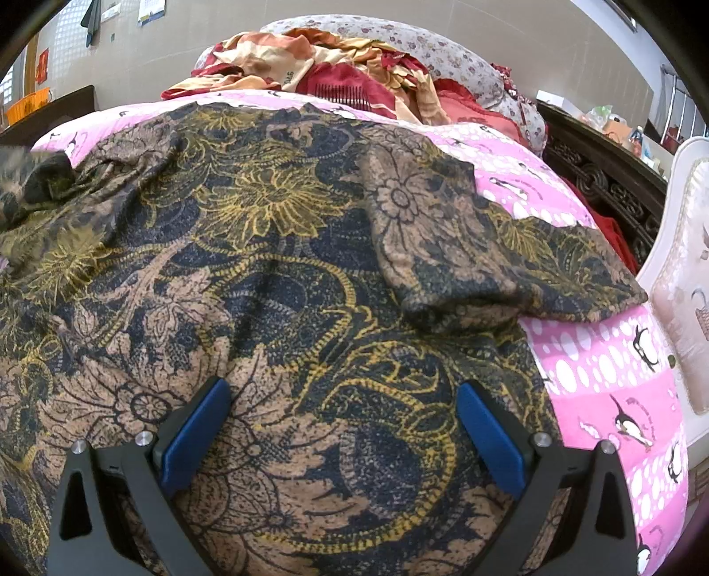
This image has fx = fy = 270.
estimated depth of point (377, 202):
0.146 m
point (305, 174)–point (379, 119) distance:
0.252 m
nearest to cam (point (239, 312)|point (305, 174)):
point (239, 312)
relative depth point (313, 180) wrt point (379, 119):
-0.158 m
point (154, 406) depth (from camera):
0.081 m
